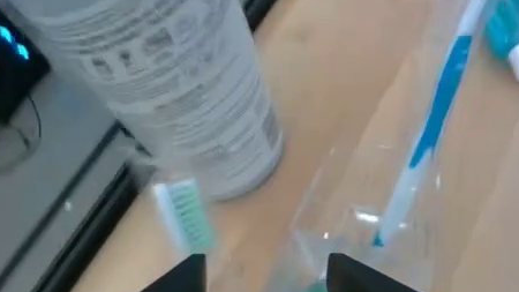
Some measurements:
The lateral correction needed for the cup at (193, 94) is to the left.
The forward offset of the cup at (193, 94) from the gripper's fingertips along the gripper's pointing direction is five inches.
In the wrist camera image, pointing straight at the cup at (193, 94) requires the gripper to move up.
